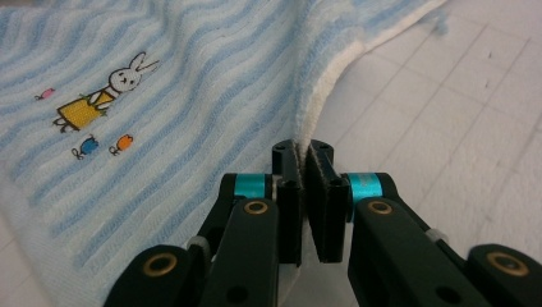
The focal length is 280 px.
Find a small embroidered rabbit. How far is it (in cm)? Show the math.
Location: (85, 109)
Endpoints: (60, 126), (155, 61)
Size in pixels = √((155 − 60)² + (126 − 61)²) = 115 px
True size ≈ 5.9 cm
Depth = focal length × true size ÷ size in pixels = 280 × 5.9 ÷ 115 = 14.4 cm
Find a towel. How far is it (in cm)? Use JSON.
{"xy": [156, 90], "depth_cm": 14.5}
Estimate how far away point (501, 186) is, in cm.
10.4
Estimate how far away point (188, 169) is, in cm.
12.2
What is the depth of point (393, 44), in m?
0.142
